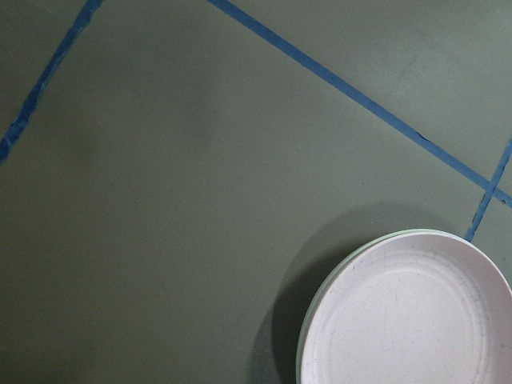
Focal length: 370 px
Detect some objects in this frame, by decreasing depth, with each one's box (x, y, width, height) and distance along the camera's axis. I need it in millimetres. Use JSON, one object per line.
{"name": "blue tape", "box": [465, 139, 47, 103], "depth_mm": 382}
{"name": "blue tape", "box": [208, 0, 281, 189], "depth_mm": 369}
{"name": "white plastic plate", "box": [297, 230, 215, 154], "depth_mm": 351}
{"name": "blue tape", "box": [0, 0, 103, 164], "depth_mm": 286}

